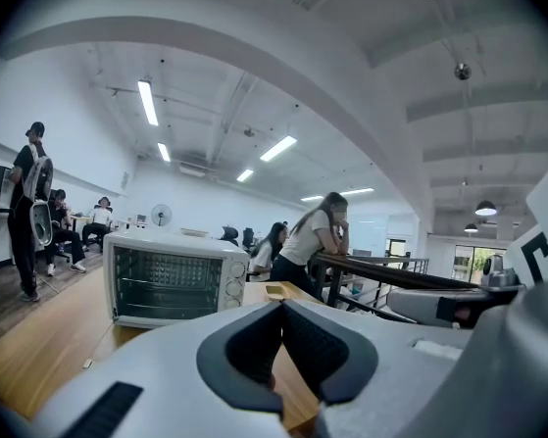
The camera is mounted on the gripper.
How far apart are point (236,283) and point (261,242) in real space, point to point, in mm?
My estimate is 1184 millimetres.
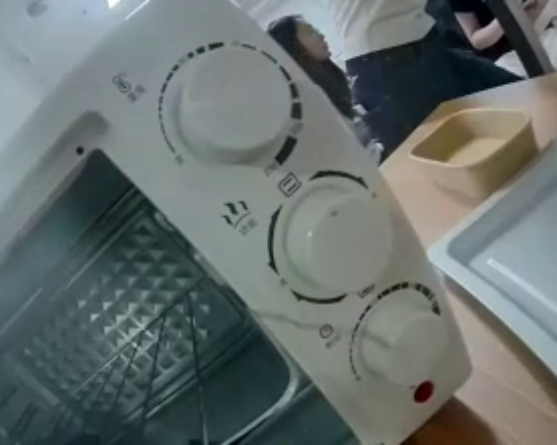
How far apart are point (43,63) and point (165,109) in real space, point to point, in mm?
My estimate is 4080 millimetres.
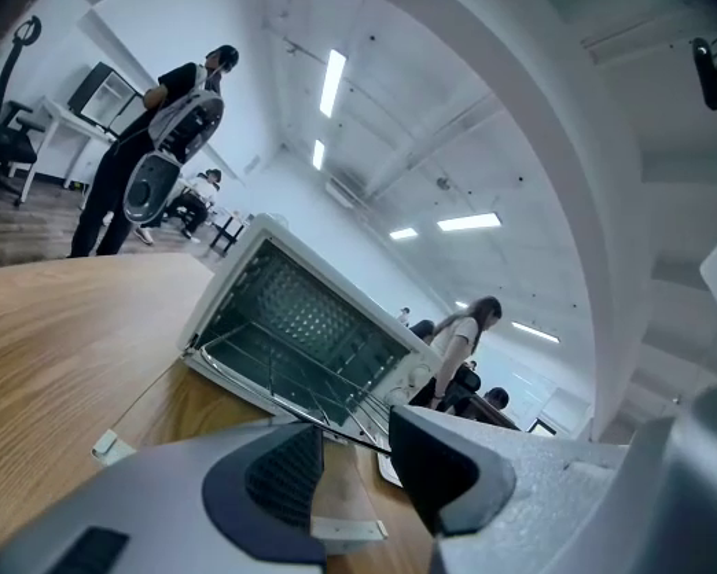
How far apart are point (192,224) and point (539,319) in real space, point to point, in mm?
My estimate is 7414 millimetres.
